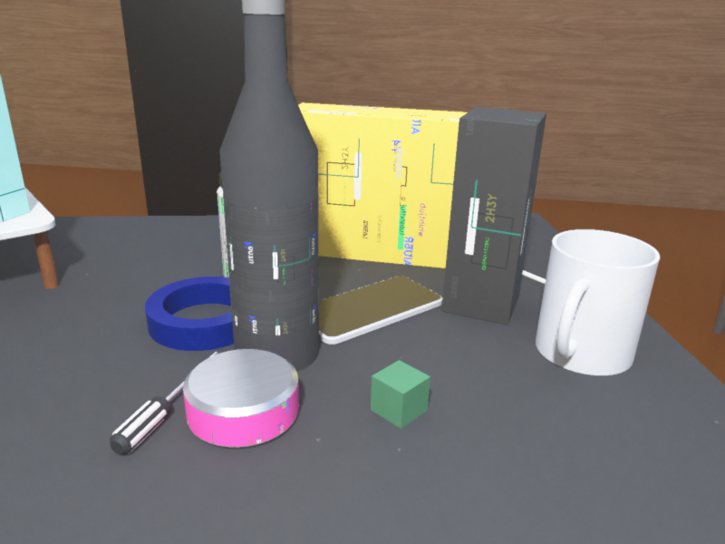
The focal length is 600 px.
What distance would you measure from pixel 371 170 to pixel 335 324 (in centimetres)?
20.4

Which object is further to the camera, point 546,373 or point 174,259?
point 174,259

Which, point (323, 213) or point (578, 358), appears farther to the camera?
point (323, 213)

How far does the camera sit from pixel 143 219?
85.3cm

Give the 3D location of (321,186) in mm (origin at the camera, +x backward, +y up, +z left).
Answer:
(-712, 101, 49)

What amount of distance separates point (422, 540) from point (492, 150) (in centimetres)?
33.6

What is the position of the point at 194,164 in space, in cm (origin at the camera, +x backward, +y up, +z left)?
(-261.6, 46.7, 73.1)

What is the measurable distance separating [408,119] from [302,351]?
0.295 m

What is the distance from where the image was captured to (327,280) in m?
0.689

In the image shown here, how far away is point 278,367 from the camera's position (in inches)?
18.30

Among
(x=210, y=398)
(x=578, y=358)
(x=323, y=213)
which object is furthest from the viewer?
(x=323, y=213)

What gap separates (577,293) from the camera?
0.482 m

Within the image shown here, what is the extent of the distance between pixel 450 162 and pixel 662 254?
2.101 m

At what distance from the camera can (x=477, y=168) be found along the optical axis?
0.556 metres

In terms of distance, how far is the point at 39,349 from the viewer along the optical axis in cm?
54.3

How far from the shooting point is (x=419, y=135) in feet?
2.190

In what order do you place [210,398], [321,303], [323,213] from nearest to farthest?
1. [210,398]
2. [321,303]
3. [323,213]

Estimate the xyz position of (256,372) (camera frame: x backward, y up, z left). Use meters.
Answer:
(-0.459, -0.076, 0.081)

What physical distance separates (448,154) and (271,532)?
0.446 meters

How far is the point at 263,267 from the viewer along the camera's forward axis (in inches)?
18.62

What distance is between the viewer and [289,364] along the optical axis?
46.9cm

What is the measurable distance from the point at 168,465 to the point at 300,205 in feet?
0.686
